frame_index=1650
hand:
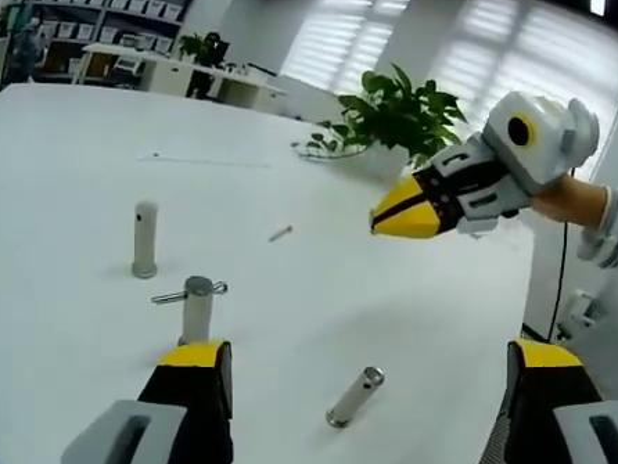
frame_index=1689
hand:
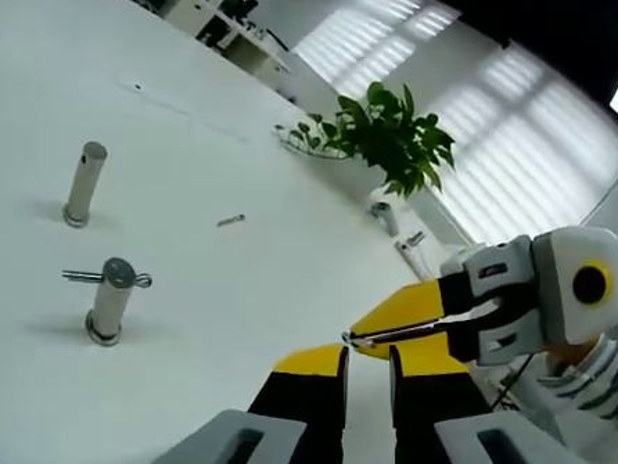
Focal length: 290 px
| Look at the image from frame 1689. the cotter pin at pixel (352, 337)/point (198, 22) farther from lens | point (198, 22) |
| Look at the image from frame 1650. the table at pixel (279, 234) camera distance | 39.1 centimetres |
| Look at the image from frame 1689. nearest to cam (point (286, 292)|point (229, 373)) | point (229, 373) |
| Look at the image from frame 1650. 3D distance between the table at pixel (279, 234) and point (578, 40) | 282.2 centimetres |
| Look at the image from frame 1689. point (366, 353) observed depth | 12.9 centimetres |
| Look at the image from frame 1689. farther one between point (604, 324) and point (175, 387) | point (175, 387) |
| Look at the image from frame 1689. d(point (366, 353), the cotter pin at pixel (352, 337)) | 1.0 centimetres |
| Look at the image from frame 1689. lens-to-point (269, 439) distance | 5.6 centimetres |
